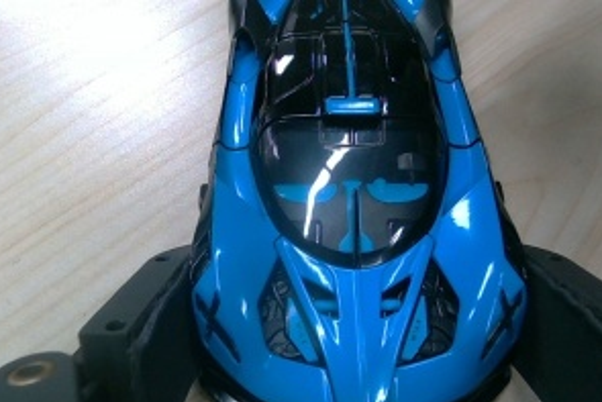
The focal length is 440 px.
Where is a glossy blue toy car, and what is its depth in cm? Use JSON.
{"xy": [356, 260], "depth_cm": 7.7}
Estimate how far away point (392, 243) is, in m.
0.078
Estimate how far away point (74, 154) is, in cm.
13.3
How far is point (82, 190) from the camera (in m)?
0.127
